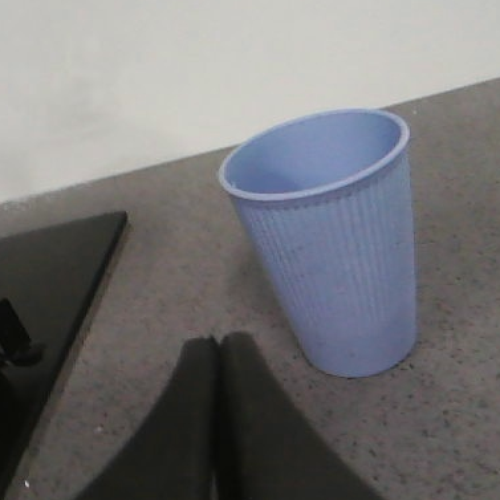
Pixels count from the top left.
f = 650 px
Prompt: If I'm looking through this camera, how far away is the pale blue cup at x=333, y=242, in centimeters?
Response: 25 cm.

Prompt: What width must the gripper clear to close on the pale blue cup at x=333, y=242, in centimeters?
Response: 7 cm.

